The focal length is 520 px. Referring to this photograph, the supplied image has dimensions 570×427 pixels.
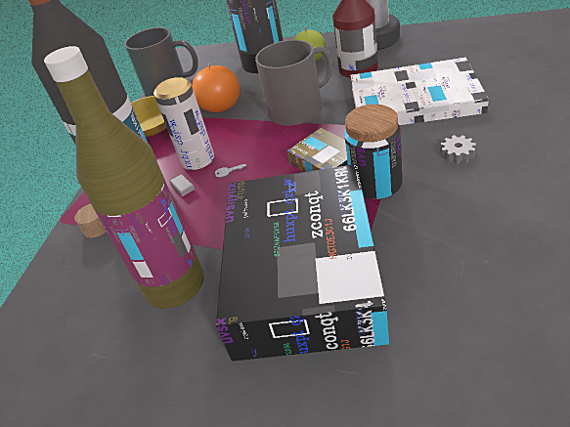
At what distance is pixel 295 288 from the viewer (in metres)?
0.51

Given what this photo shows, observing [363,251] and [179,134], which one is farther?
[179,134]

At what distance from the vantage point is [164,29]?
0.93 m

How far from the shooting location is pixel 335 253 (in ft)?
1.73

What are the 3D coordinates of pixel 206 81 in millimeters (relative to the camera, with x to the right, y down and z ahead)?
(-128, -216, 836)

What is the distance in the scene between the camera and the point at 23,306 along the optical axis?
64.0 cm

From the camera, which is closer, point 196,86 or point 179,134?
point 179,134

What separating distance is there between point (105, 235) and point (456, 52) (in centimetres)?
65.5

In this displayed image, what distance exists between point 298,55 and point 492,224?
1.340ft

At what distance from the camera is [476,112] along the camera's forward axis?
2.484 feet

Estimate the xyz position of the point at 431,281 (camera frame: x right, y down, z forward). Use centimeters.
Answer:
(15.6, 7.3, 56.3)

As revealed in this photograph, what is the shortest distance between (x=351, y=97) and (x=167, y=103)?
315 mm

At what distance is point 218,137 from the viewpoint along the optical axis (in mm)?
834

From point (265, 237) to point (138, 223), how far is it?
0.443ft

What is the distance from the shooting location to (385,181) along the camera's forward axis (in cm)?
64.1

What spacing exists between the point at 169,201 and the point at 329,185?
187mm

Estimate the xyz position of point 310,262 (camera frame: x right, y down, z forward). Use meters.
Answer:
(0.025, 0.049, 0.526)

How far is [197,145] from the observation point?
0.75m

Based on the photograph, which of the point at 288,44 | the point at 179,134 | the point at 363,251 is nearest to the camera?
the point at 363,251

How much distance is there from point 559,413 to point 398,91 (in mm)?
499

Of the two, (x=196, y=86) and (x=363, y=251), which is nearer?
(x=363, y=251)

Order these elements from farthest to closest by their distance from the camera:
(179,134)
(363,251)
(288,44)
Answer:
(288,44) > (179,134) > (363,251)

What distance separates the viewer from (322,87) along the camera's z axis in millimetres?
891
